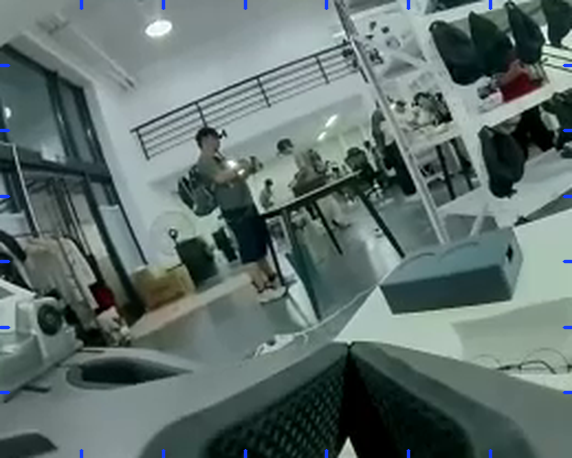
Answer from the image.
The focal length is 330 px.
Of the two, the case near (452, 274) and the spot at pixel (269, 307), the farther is the spot at pixel (269, 307).
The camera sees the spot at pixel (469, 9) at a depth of 973 millimeters.
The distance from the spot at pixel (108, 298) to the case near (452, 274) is 4287 millimeters.
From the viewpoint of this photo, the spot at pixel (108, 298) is 3963 millimeters away.
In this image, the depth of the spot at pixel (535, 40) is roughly 932 millimeters.
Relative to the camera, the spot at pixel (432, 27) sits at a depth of 973 millimeters.
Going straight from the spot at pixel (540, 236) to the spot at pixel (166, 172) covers 5926 millimeters.
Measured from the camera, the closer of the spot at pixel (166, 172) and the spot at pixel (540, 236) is the spot at pixel (540, 236).
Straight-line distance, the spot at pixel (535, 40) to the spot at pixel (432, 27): 450 millimeters.
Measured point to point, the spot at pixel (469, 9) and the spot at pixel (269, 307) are 2550 millimeters apart.
